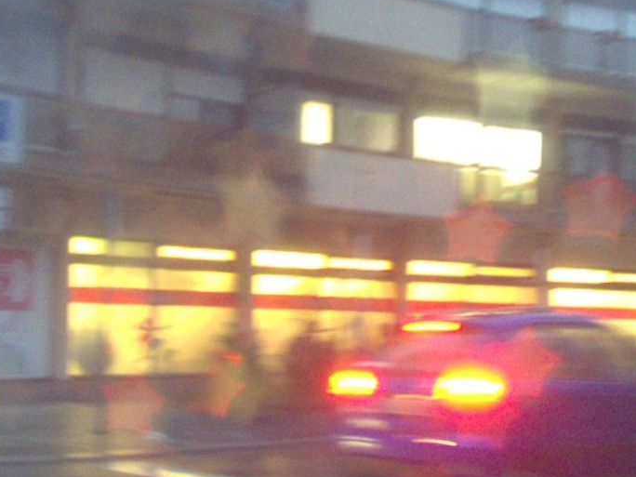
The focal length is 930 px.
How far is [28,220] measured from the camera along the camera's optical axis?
14.4 meters

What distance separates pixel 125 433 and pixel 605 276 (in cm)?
1447

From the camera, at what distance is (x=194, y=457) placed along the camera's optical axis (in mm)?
10754

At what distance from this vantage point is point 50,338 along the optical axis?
15.3 metres

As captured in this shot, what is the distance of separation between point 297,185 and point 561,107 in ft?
28.1

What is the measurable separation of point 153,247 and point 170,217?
0.66 m

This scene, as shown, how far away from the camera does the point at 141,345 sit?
1663 centimetres

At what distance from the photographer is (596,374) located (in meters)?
6.84

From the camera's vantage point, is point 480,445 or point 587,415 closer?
point 480,445

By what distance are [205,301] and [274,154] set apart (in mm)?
3018

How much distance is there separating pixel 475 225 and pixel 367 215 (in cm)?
265

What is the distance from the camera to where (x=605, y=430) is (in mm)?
6667

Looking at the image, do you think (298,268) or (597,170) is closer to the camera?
(298,268)

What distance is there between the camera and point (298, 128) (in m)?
17.2

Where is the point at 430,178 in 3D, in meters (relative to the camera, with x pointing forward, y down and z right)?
(18.55, -1.10, 2.13)

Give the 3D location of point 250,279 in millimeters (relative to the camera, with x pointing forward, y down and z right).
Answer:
(17916, 772, -1328)

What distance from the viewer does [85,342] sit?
15.9 m

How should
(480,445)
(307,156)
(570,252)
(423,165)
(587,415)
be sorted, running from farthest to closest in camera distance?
(570,252) → (423,165) → (307,156) → (587,415) → (480,445)

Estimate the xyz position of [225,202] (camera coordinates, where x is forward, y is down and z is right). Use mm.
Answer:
(15798, -594, -1593)

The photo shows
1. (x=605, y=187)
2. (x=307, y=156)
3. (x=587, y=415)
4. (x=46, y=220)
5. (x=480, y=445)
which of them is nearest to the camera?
(x=480, y=445)

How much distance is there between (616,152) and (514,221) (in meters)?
5.04

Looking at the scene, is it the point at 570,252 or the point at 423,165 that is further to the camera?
the point at 570,252

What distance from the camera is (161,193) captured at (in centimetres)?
1488
